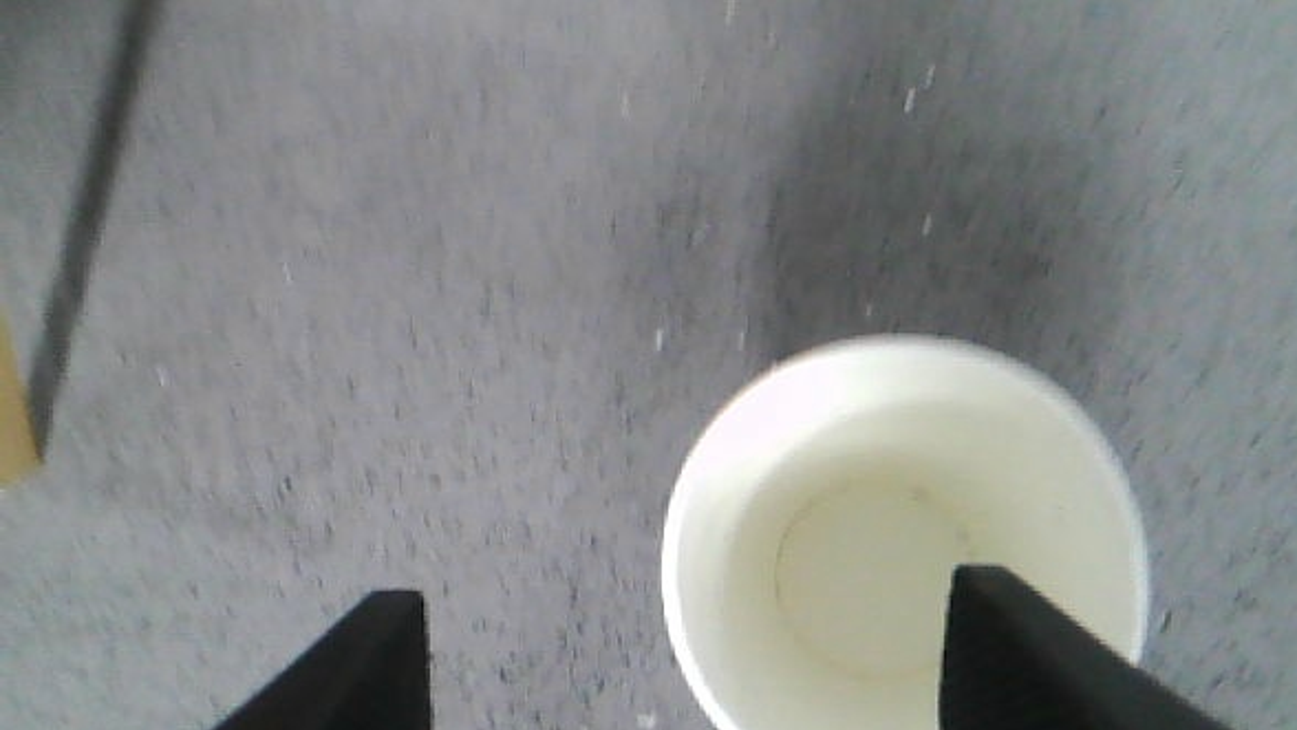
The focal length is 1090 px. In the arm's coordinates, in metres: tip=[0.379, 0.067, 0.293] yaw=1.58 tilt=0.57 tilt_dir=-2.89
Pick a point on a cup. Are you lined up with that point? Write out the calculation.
Cup: at (885, 464)
Going straight down, the gripper lands at: (769, 602)
Offset right in the image ≈ 0.030 m
Offset up in the image ≈ 0.035 m
Image right, in the arm's axes = (cos(yaw), sin(yaw)) = (cos(1.58), sin(1.58)) = (-0.009, 1.000)
Image up, in the arm's axes = (-sin(yaw), cos(yaw)) = (-1.000, -0.009)
Move = offset right · image right + offset up · image up = 0.030 · (-0.009, 1.000) + 0.035 · (-1.000, -0.009) = (-0.035, 0.030) m
Goal = tip + move = (0.379, 0.067) + (-0.035, 0.030) = (0.344, 0.097) m
Distance to move = √((-0.035)² + 0.030²) = 0.046 m
Lined up (within 0.02 m)? 0.046 ≥ 0.02, so no
